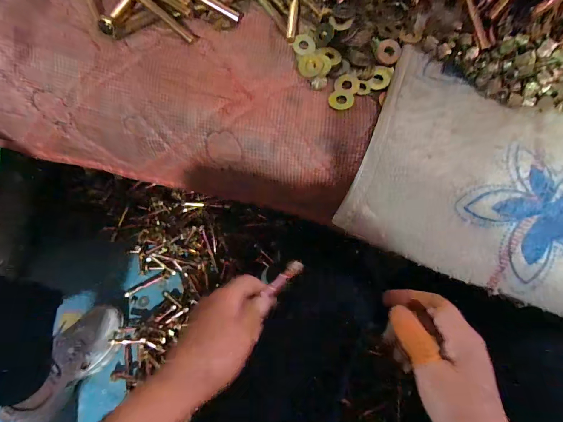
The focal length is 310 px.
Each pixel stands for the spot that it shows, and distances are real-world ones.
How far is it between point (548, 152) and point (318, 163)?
216 mm

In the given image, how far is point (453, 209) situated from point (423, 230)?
32 millimetres

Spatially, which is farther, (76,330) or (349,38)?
(76,330)

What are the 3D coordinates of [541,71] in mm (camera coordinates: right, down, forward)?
(254, -137, 303)

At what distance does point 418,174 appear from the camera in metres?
0.283

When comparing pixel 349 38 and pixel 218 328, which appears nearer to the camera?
pixel 218 328

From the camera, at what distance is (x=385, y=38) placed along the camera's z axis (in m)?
0.324

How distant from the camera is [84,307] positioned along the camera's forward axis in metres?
0.695

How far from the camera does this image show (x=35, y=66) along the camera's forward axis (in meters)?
0.310

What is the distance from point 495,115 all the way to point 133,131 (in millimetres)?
365

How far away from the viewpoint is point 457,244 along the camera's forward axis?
286 mm

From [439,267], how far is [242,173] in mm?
215

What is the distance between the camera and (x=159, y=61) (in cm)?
30.8

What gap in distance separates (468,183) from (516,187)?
0.142 ft

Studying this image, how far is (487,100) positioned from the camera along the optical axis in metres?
0.311

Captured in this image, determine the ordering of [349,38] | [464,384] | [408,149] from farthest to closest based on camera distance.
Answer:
[349,38] → [408,149] → [464,384]

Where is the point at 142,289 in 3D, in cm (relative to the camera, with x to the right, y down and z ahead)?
(-31.5, 17.7, 70.3)

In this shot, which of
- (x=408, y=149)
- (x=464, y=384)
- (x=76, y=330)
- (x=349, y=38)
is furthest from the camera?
(x=76, y=330)

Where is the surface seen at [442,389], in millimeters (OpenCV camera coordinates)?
(118, 131, 227)

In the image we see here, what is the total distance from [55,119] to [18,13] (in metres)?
0.103

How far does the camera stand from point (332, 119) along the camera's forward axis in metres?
0.298

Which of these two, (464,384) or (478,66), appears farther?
(478,66)

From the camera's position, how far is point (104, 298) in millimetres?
725
